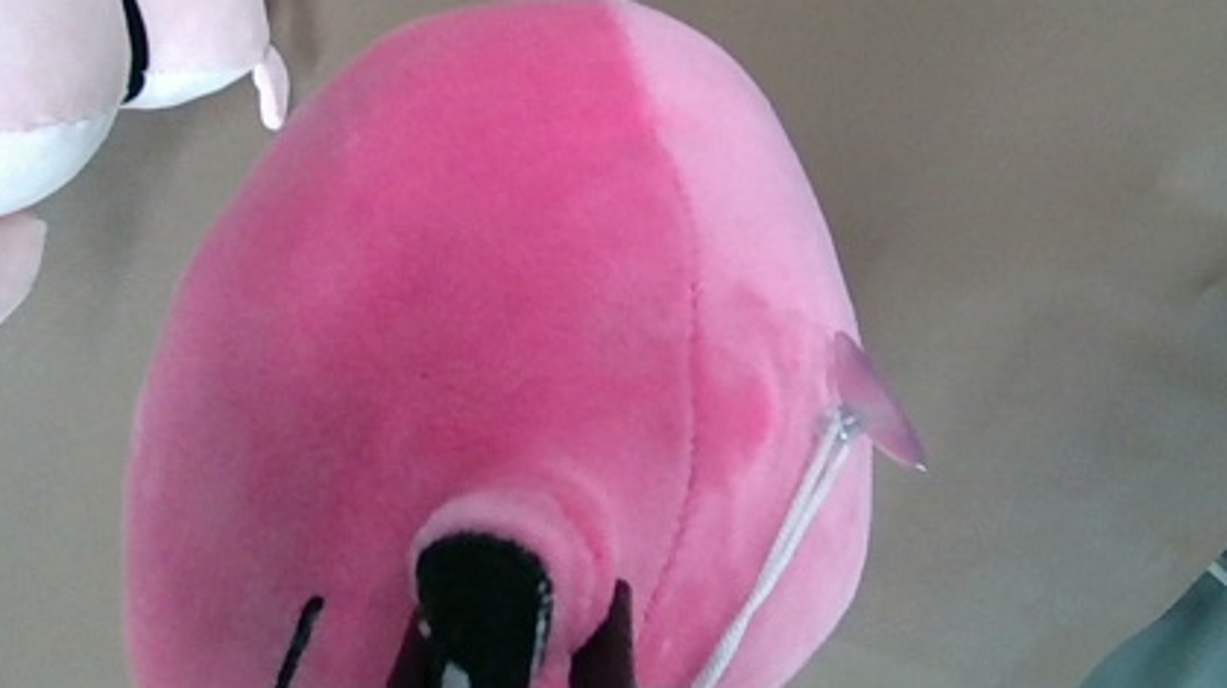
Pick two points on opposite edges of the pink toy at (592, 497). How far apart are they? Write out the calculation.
Real span ≈ 13.1 cm
Edge pixels: (215, 232), (811, 651)
Span in pixels = √((811 - 215)² + (651 - 232)²) = 729 px
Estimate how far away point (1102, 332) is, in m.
0.642
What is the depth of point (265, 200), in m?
0.201
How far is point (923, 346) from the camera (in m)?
0.633
